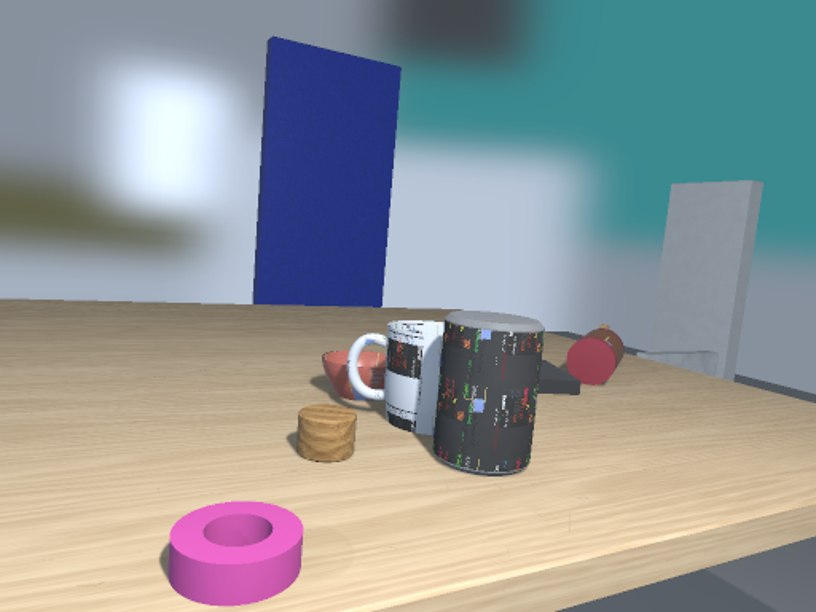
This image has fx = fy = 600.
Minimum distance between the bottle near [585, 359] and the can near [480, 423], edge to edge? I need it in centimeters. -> 29.9 cm
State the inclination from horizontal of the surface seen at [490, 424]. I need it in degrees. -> 90°
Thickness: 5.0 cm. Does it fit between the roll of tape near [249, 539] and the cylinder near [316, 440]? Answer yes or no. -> yes
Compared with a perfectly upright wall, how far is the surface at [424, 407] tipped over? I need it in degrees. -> 6°
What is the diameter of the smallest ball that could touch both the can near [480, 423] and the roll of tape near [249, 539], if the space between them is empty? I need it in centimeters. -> 15.3 cm
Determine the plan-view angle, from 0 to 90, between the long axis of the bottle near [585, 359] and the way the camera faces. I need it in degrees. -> 24°
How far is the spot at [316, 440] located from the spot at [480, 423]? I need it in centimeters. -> 11.6 cm
